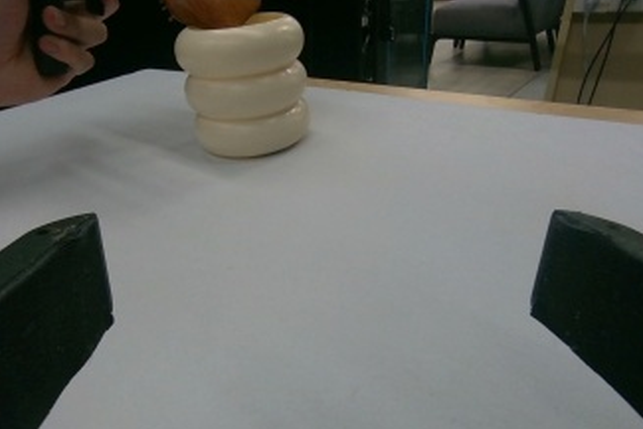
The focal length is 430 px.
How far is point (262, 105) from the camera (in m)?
0.333
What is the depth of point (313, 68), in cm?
150.4
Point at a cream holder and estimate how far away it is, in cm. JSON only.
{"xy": [246, 82], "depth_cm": 32.4}
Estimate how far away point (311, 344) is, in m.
0.184
